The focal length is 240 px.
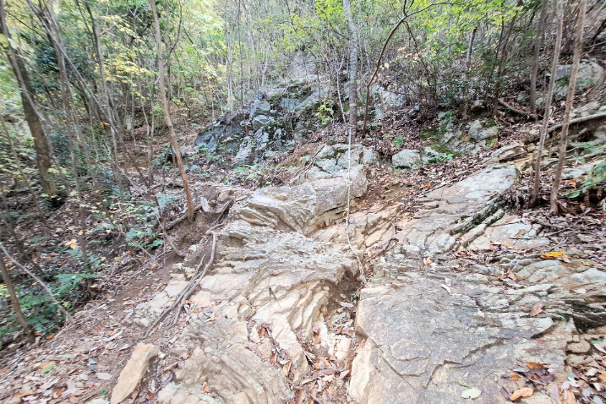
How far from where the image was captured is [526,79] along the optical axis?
6674mm

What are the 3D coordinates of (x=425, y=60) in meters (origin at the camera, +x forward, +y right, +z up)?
(7.94, 4.12, 4.75)

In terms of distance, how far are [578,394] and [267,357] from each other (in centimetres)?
281

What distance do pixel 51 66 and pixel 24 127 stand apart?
423 centimetres

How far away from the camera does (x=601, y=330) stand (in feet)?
6.95

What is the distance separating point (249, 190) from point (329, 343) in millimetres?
5652

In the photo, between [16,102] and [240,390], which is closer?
[240,390]

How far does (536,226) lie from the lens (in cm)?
358

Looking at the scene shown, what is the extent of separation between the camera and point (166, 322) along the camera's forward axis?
12.6 feet

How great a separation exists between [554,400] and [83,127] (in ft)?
47.3

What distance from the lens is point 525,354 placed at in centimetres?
219

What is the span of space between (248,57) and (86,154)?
1380cm

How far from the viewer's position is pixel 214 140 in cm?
1350

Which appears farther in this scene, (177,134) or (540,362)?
(177,134)

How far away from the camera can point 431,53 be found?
7883 mm

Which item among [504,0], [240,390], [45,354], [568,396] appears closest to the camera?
[568,396]

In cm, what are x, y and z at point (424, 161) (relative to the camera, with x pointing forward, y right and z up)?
(691, 356, 117)

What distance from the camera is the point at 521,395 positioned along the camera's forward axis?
6.33 ft

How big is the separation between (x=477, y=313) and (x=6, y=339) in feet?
25.6

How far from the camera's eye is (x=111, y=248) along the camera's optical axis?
7124mm

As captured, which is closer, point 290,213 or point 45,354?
point 45,354

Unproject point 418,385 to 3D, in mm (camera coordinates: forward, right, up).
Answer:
(2315, 1135, -1800)

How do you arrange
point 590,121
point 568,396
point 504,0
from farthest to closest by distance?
point 504,0, point 590,121, point 568,396
